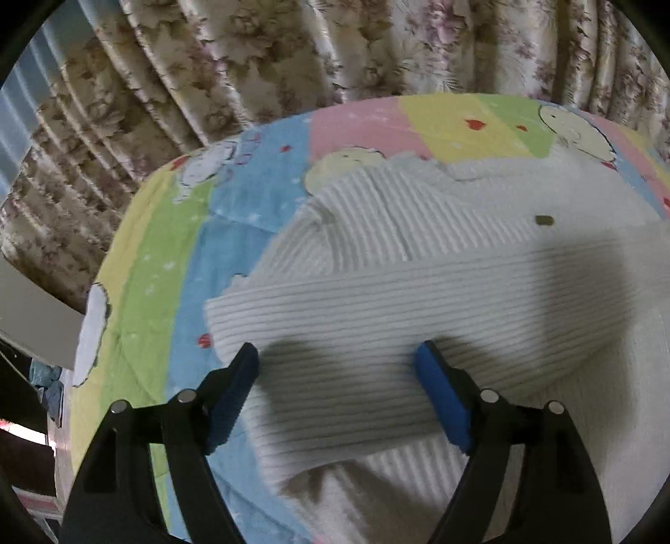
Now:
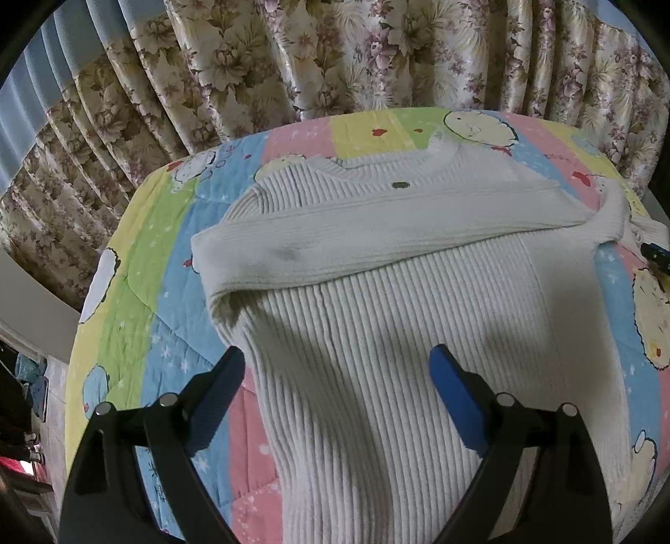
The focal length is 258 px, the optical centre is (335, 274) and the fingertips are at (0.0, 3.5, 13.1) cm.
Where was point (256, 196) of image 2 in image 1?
[317, 225]
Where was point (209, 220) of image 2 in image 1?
[234, 259]
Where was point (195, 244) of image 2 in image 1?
[216, 321]
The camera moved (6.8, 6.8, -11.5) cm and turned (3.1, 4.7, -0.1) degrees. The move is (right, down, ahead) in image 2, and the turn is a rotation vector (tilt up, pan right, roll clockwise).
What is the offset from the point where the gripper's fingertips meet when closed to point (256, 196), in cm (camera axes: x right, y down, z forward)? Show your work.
Same point in image 1: (317, 225)
Lens distortion: too large to triangulate
Estimated depth ≈ 28.4 cm
Right of the camera ≈ -9.3 cm
Down from the camera ≈ -9.2 cm
Offset = (right, down, depth) - fingertips = (-9.3, -9.2, 28.4) - (0.0, 3.5, 13.1) = (-9.3, -12.7, 15.3) cm
Would closing now pinch that exact spot? no
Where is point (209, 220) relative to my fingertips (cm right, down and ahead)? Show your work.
Same point in image 1: (234, 259)
Lens distortion: too large to triangulate
Estimated depth ≈ 30.0 cm
Right of the camera ≈ -16.2 cm
Down from the camera ≈ -7.0 cm
Offset = (right, down, depth) - fingertips = (-16.2, -7.0, 30.0) - (0.0, 3.5, 13.1) = (-16.2, -10.5, 16.9) cm
Would closing now pinch that exact spot? no
